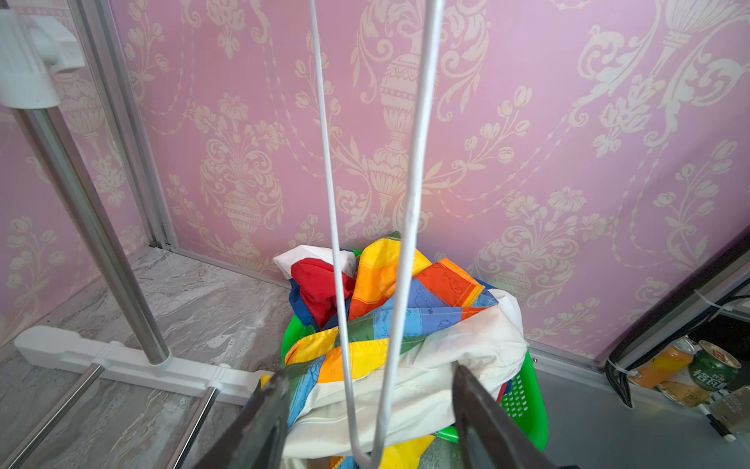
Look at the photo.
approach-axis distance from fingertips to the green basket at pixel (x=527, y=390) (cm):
18.2
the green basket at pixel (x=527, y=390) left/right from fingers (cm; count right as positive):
+22.8
